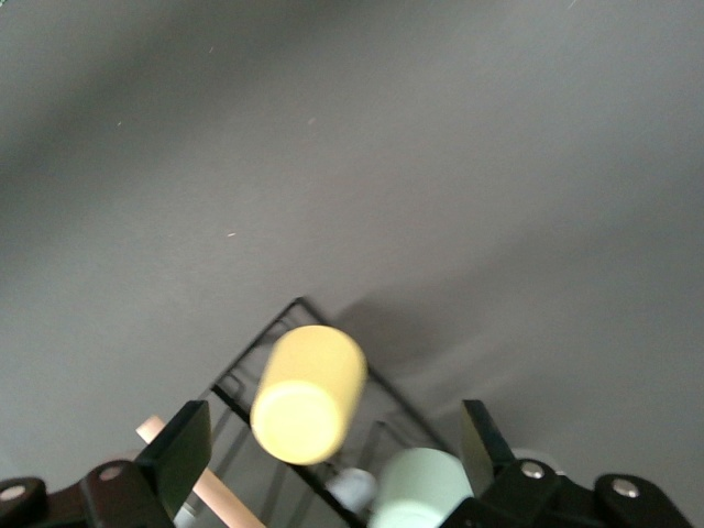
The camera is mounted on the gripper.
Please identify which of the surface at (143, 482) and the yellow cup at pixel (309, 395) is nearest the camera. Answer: The surface at (143, 482), I think.
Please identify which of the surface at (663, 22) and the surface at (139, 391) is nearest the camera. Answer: The surface at (663, 22), I think.
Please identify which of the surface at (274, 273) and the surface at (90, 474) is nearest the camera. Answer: The surface at (90, 474), I think.
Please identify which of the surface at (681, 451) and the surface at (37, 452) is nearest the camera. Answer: The surface at (681, 451), I think.
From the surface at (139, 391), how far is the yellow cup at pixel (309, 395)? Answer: About 28.1 cm.
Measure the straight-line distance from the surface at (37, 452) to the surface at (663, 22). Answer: 73.8 cm or so.
